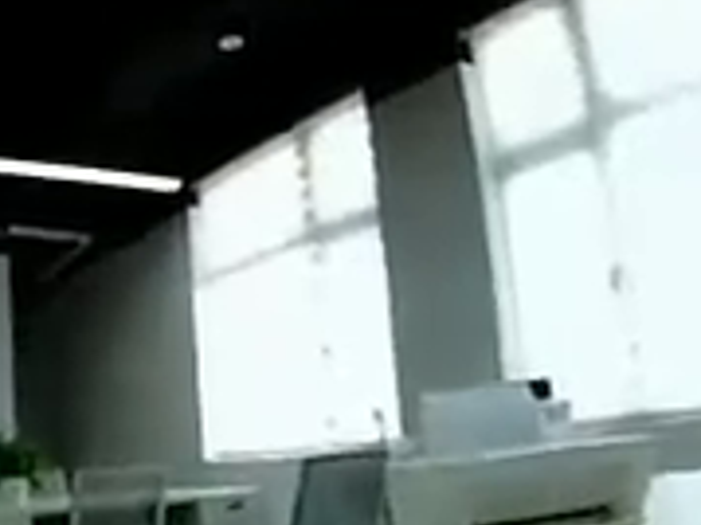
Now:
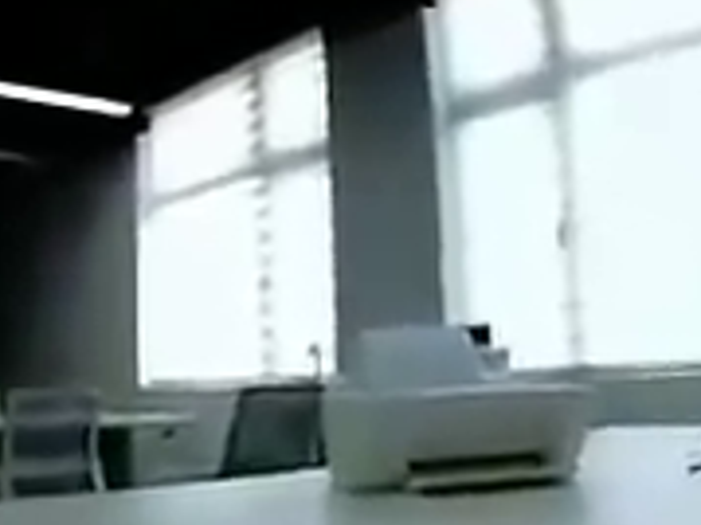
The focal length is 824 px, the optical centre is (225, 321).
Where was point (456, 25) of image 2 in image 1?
[494, 79]
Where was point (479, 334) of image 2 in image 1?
[540, 389]
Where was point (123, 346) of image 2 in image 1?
[186, 422]
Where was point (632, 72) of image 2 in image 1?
[670, 112]
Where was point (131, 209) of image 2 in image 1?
[186, 284]
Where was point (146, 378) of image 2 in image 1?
[212, 452]
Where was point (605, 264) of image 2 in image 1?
[657, 308]
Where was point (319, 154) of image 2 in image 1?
[369, 219]
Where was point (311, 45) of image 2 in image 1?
[353, 108]
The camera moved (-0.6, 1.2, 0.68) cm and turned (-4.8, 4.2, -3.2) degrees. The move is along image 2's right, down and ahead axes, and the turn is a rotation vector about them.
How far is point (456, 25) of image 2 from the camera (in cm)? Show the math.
Same point in image 1: (494, 79)
Lens distortion: too large to triangulate
Estimated depth ≈ 322.6 cm
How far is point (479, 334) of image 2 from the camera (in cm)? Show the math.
Same point in image 1: (540, 389)
Lens distortion: too large to triangulate
Estimated depth ≈ 286.1 cm
